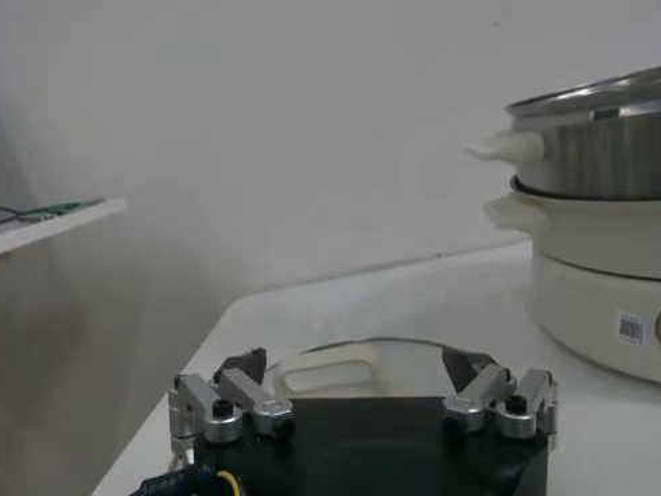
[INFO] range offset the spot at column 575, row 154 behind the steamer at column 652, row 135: 4.6cm
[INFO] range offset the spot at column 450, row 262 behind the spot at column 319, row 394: 33.7cm
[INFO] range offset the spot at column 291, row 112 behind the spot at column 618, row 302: 36.4cm
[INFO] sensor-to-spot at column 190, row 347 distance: 80.9cm
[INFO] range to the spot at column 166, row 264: 77.1cm
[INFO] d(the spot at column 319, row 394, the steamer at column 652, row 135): 28.7cm
